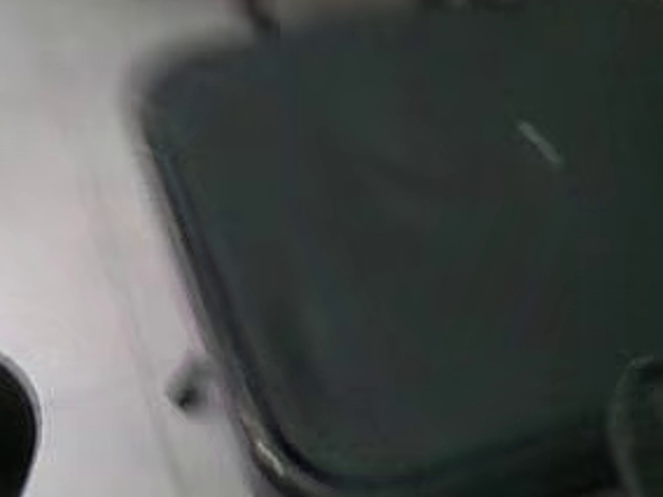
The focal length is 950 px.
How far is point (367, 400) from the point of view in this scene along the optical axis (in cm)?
41.4

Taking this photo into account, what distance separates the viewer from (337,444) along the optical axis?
1.313 ft

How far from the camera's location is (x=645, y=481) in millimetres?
95

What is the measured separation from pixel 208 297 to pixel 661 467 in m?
0.381

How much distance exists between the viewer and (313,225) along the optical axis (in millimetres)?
483

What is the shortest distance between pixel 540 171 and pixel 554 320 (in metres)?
0.097

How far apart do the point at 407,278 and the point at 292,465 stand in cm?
11.2

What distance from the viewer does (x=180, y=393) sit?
2.818 ft

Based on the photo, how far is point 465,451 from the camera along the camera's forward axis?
0.397 meters

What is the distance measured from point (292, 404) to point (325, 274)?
75 mm

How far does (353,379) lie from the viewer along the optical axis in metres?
0.422

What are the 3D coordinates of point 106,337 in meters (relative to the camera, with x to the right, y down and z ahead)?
(-0.217, 0.086, 0.897)

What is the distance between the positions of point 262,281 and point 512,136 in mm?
163

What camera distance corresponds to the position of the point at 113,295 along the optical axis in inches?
36.46

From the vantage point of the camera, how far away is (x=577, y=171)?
19.73 inches

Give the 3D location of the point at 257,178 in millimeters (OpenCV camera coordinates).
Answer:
(-40, -37, 507)

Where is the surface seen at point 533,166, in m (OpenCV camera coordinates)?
(0.105, -0.042, 0.504)
